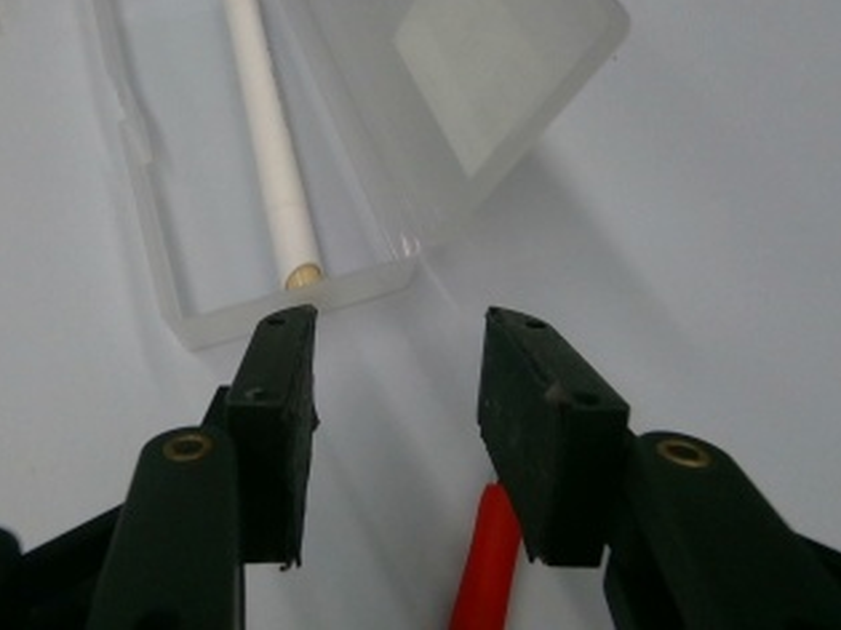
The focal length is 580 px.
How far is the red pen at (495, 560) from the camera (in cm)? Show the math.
True span: about 1.0 cm
Edge pixels: (470, 555), (514, 565)
Span in pixels = sqrt((514 - 470)^2 + (565 - 555)^2) = 45 px
Depth = focal length * true span / span in pixels = 580 * 1.0 / 45 = 12.9 cm
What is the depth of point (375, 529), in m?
0.14
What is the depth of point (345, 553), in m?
0.14
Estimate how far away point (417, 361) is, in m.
0.17
